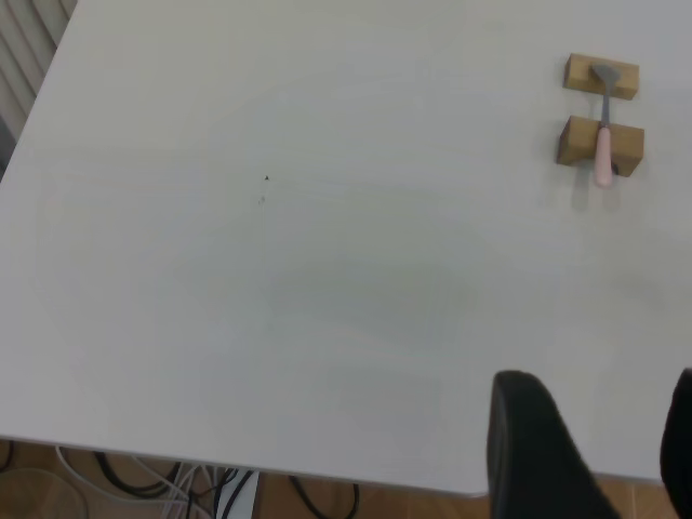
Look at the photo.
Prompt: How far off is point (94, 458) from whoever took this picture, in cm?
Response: 144.5 centimetres

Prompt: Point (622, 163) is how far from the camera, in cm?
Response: 55.0 centimetres

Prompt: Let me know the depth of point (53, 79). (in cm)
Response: 61.3 centimetres

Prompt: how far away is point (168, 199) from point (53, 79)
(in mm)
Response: 177 millimetres

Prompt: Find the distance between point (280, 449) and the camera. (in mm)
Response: 460 millimetres

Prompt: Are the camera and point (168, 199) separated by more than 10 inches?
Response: yes

